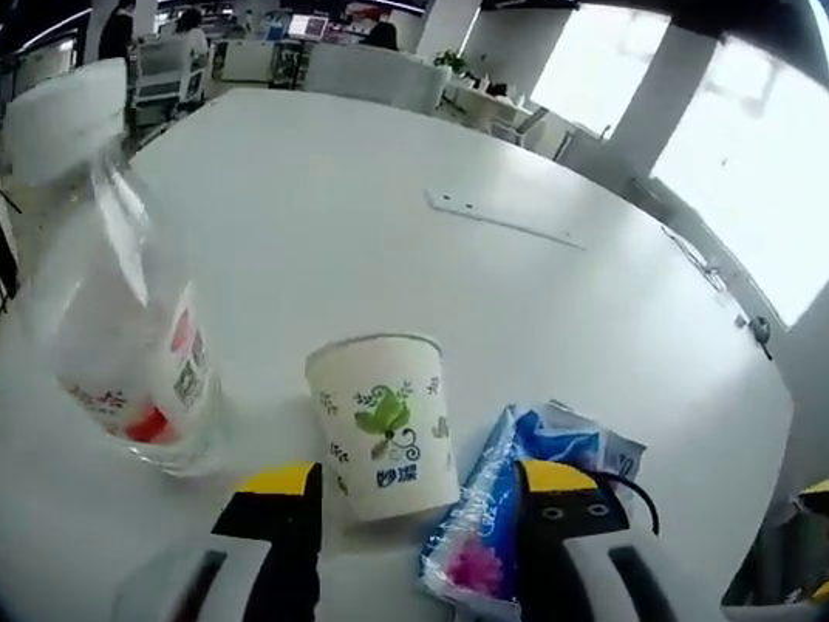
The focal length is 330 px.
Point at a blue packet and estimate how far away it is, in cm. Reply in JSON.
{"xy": [467, 556], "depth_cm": 12.7}
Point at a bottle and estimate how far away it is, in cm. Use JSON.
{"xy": [149, 348], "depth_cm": 6.2}
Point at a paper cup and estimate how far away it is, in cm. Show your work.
Location: (379, 390)
Opposite edges: (325, 435), (446, 415)
Span in pixels = sqrt((446 - 325)^2 + (435 - 415)^2) = 123 px
Physical span: about 5.4 cm
Distance from the camera = focal length * physical span / span in pixels = 330 * 5.4 / 123 = 14.5 cm
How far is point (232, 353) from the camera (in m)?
0.182
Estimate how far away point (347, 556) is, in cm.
12.9
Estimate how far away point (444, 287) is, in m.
0.292
